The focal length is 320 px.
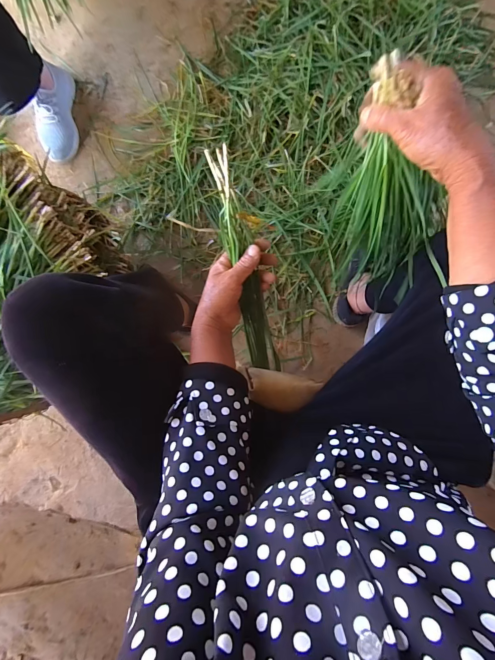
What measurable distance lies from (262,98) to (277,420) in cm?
71.6

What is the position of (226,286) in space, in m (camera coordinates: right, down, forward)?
(-0.027, -0.056, 0.413)

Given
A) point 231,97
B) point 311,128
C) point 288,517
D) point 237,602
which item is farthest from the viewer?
point 231,97

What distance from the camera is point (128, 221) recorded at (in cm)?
80.3

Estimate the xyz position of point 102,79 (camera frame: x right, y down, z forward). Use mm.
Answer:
(-370, -639, 820)

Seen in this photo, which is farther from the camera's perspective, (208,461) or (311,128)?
(311,128)

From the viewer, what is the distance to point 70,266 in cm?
56.7

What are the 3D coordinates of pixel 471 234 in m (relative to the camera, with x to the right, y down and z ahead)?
(0.202, -0.087, 0.290)

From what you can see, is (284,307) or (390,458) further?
(284,307)

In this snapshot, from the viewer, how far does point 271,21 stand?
2.457 feet

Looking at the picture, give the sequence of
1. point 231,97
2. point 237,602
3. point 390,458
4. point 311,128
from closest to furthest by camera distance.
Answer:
1. point 237,602
2. point 390,458
3. point 311,128
4. point 231,97

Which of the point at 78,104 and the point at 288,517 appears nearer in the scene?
the point at 288,517

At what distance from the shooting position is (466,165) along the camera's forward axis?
0.277 meters

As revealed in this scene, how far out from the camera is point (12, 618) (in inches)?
43.50

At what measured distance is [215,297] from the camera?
415 millimetres

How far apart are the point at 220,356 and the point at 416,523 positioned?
0.858ft

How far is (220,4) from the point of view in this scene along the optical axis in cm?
80.0

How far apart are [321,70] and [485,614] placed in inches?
33.36

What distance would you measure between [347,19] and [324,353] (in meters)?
0.724

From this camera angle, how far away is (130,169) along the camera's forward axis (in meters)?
0.814

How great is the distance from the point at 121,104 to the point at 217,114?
25.7cm

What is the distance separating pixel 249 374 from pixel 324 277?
0.375 m

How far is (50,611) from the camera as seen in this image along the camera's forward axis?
1139mm
